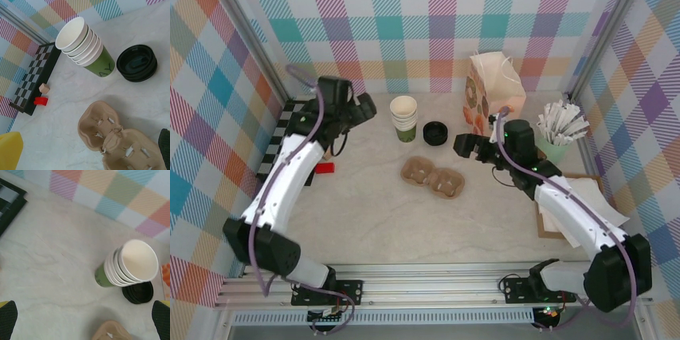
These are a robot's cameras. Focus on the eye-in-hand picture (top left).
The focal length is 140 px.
- measured depth of the lid @ (136, 63) (centimeters): 34.7
- distance, fingertips to the carrier @ (119, 142) (centimeters): 21.0
- the lid @ (136, 63) left/right of gripper: right
